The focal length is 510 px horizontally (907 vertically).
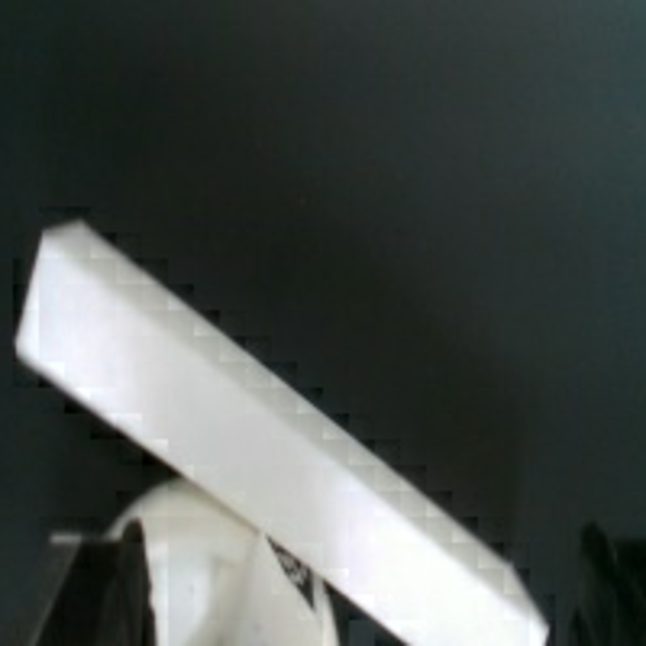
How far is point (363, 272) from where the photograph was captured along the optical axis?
7.15 inches

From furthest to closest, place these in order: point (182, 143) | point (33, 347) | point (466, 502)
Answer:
point (466, 502) > point (182, 143) > point (33, 347)

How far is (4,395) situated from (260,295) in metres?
0.085

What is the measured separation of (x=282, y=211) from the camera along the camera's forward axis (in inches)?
6.93

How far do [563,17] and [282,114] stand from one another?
0.103 meters

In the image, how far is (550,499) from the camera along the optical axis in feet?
0.654

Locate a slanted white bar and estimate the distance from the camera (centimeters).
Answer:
(269, 434), 15.1 centimeters

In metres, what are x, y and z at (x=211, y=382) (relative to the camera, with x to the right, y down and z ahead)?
(-0.032, 0.010, 0.147)

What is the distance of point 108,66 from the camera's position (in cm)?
16.5

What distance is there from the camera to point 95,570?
7.5 cm

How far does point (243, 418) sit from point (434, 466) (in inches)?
3.11

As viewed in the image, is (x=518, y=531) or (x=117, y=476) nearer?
(x=117, y=476)

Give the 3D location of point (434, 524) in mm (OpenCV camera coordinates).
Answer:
(38, 39, 175)

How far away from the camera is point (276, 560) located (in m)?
0.156

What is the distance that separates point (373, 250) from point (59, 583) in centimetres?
12.7

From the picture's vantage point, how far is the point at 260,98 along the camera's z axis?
171 mm

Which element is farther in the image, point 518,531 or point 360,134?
point 518,531

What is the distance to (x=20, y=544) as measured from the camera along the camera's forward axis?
17.6 centimetres
